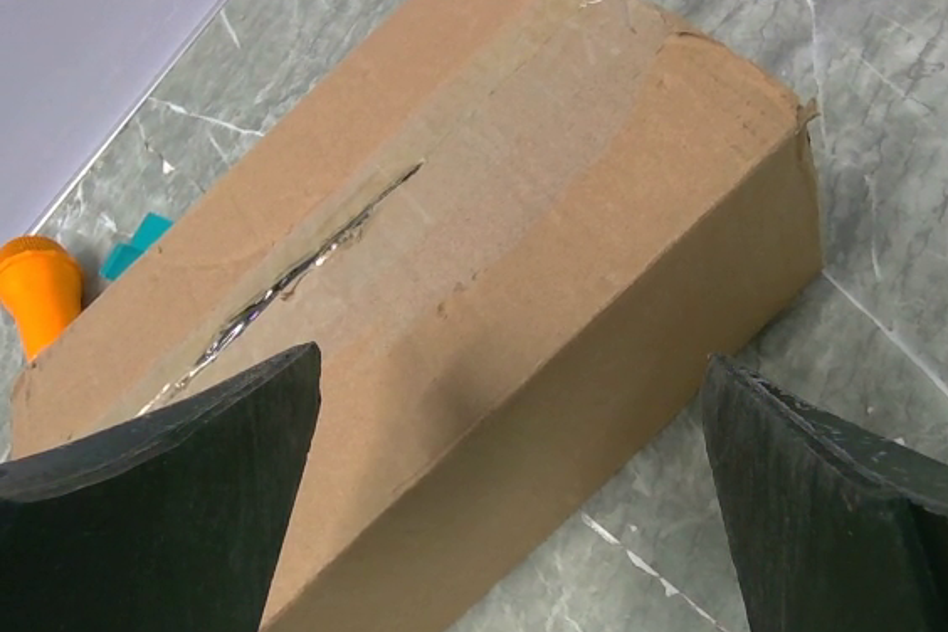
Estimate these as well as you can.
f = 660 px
Query: For a narrow frame that holds only half the photo, right or left, which half should go in so the ragged slit is excluded?
Result: Right
Query: Assuming grippers parked at each side edge of the image and the closer one picks things up, will the left gripper pick up the ragged slit?
Result: Yes
